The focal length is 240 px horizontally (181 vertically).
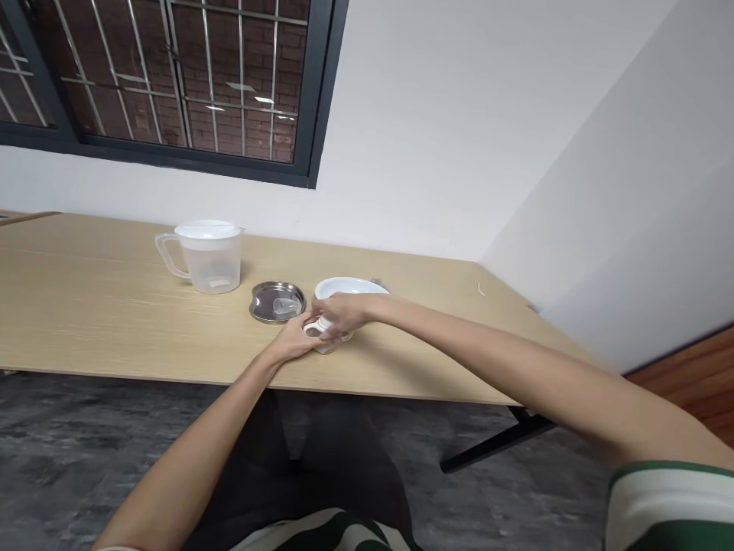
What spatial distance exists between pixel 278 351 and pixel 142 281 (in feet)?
1.63

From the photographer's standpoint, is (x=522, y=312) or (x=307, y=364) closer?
(x=307, y=364)

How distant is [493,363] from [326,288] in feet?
1.36

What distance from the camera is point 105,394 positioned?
80.1 centimetres

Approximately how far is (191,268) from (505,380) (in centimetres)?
62.8

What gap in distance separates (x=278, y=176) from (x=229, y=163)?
0.632 feet

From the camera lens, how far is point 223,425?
0.899 ft

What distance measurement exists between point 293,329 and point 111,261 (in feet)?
2.21

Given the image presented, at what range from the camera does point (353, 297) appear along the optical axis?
0.35 meters

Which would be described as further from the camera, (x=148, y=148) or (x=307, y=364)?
(x=148, y=148)

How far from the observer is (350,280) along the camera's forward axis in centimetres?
62.6

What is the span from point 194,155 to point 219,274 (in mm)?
660

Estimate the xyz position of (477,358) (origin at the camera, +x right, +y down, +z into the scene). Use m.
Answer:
(0.110, 0.112, 0.264)

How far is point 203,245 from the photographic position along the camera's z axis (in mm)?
479

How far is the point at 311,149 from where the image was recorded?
82.9cm

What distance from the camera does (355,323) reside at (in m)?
0.34

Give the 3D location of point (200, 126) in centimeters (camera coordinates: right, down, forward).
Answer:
(-112.5, -134.7, 144.2)

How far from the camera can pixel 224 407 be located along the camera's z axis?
29.1cm

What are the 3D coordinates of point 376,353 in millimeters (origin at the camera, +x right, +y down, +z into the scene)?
(17, 212, 498)

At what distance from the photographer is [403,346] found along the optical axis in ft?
1.73
